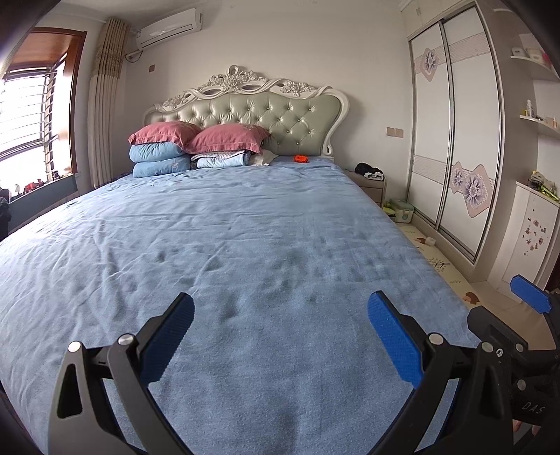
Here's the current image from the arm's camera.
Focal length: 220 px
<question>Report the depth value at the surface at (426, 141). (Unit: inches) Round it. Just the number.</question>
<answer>61</answer>
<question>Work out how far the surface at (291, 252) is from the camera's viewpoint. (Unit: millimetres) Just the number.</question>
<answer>400</answer>
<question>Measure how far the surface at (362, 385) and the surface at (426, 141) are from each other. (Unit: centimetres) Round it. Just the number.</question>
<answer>214</answer>
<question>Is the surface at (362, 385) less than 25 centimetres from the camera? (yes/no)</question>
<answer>yes</answer>
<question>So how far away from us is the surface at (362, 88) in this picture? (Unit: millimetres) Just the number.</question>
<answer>1629</answer>
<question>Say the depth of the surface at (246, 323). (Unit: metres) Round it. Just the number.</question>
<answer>0.24</answer>
